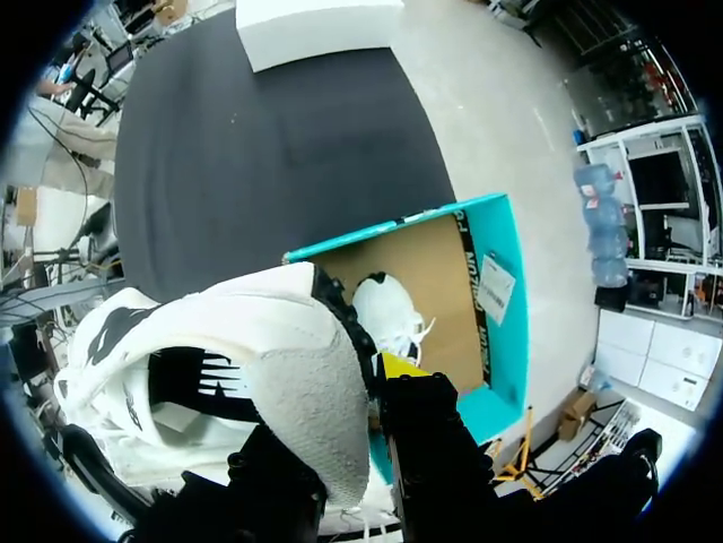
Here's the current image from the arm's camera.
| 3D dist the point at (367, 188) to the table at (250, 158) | 22 cm |
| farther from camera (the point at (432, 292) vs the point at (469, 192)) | the point at (469, 192) |
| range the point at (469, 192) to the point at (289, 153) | 39 cm |
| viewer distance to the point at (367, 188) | 39 cm |
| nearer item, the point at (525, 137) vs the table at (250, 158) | the table at (250, 158) |
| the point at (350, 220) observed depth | 39 cm |
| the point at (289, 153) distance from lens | 37 cm |
